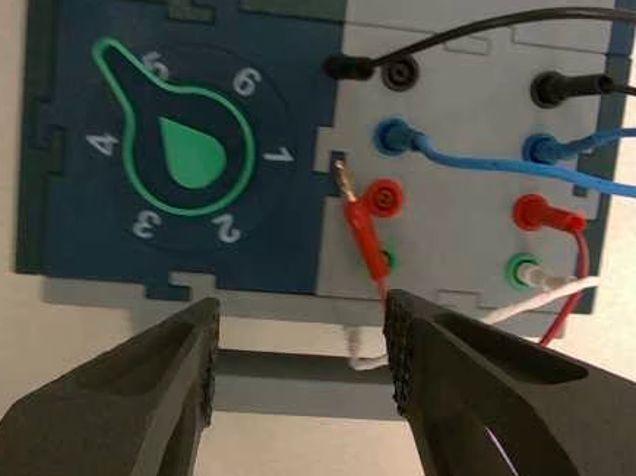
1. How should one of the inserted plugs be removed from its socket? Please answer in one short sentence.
Grip the plug by its rigid body and pull it straight out, rather than tugging on the cable.
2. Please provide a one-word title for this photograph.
Connections
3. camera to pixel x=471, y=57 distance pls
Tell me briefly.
224 mm or so.
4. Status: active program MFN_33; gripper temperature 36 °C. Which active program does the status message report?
Program MFN_33
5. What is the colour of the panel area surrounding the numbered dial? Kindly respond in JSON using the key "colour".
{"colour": "dark blue"}
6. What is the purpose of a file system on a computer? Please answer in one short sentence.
A file system organises how data is stored on and retrieved from a storage device.
